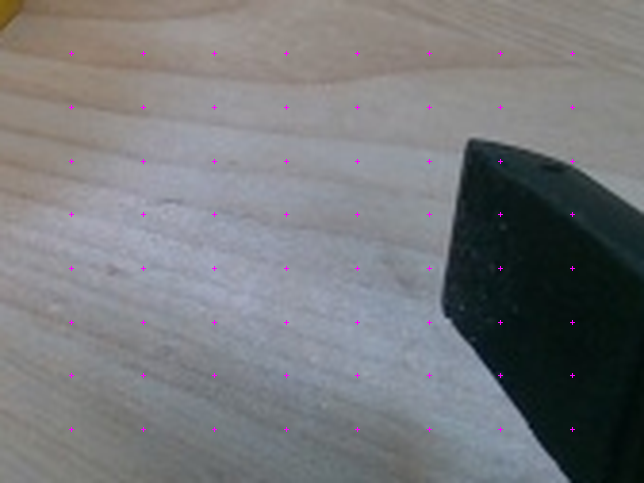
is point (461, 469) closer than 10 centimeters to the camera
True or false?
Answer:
False
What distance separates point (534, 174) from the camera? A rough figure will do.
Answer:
9 centimeters
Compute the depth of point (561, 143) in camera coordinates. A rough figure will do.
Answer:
16 centimeters
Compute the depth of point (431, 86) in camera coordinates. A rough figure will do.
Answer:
16 centimeters
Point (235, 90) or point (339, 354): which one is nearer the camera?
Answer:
Point (339, 354)
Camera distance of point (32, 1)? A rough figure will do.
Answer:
17 centimeters
